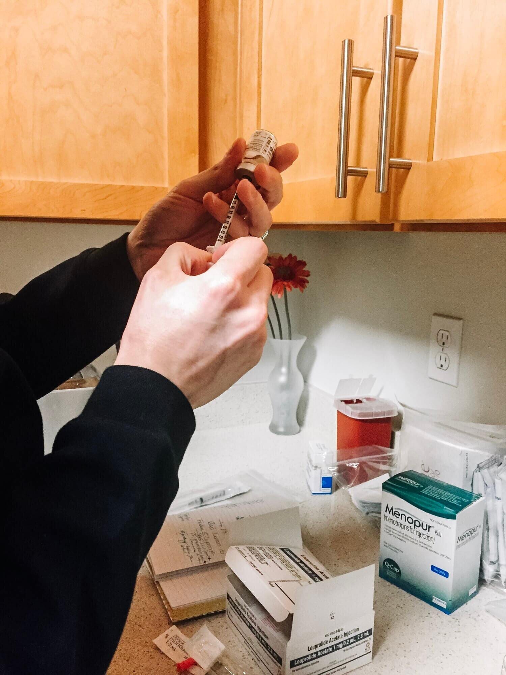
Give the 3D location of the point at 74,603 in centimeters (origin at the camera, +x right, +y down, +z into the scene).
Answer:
(-12, 18, 37)

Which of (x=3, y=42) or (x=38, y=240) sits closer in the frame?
(x=3, y=42)

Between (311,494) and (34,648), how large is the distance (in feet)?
2.46

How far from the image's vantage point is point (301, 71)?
2.72ft

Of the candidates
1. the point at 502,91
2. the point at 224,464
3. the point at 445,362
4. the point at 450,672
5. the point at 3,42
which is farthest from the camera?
the point at 224,464

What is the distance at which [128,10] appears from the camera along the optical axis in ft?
2.96

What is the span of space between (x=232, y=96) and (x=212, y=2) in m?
0.16

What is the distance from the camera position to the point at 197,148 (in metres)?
0.99

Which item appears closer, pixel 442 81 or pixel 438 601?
pixel 442 81

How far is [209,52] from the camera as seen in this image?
100cm

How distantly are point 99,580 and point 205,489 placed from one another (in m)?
0.68

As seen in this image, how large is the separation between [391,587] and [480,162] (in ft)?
1.92

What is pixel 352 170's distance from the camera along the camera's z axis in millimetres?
685

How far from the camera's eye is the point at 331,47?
750 millimetres

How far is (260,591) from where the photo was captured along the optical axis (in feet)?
2.05

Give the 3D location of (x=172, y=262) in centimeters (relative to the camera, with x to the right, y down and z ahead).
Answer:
(-8, -7, 51)

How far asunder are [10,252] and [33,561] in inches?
40.5

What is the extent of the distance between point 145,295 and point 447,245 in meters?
0.67

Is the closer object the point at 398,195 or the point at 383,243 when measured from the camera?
the point at 398,195

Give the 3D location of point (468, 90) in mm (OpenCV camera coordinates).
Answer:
(217, -248, 541)

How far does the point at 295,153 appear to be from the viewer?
0.71 m

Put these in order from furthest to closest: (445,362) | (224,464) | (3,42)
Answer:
(224,464) → (445,362) → (3,42)

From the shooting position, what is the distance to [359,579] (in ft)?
1.98
